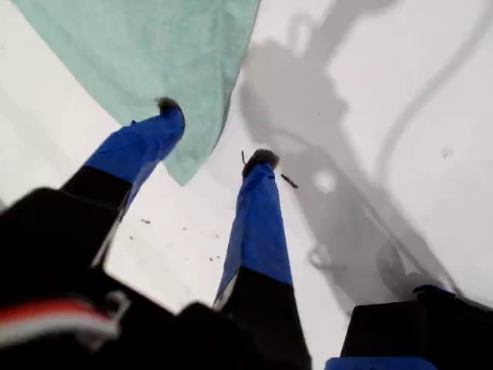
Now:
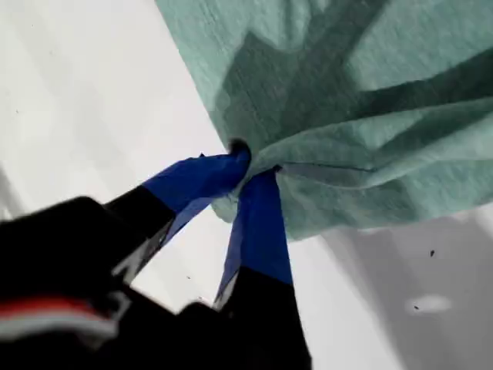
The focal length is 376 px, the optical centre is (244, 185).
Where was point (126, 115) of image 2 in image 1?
[50, 104]
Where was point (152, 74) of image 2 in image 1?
[55, 70]
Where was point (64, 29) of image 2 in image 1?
[11, 70]
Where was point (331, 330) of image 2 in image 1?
[186, 182]
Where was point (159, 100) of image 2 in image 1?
[61, 84]
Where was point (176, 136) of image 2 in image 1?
[75, 101]
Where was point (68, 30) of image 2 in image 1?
[13, 69]
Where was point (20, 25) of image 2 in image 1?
out of view
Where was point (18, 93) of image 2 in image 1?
out of view
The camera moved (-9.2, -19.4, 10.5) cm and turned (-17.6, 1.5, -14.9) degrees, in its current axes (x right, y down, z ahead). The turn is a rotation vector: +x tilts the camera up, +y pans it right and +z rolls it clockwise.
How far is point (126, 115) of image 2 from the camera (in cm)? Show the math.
Match in image 1: (50, 104)
Lens distortion: small
With the camera's turn undone = (50, 104) rotated by (17.6, -1.5, 14.9) degrees = (55, -91)
Shift in y = -91 - 115 = -206 px
Pixels from centre = -91 - 185 = -276 px
Depth = (focal length · move down - pixels from centre · move ahead) / shift = (376 · (-19.4) - (-276) · 10.5) / (-206) = (-7294.4 - (-2898)) / (-206) = -4396.4 / (-206) = 21.3 cm
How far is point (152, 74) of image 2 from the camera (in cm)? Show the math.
Match in image 1: (55, 70)
Lens distortion: small
With the camera's turn undone = (55, 70) rotated by (17.6, -1.5, 14.9) degrees = (66, -136)
Shift in y = -136 - 74 = -210 px
Pixels from centre = -136 - 185 = -321 px
Depth = (focal length · move down - pixels from centre · move ahead) / shift = (376 · (-19.4) - (-321) · 10.5) / (-210) = (-7294.4 - (-3370.5)) / (-210) = -3923.9 / (-210) = 18.7 cm
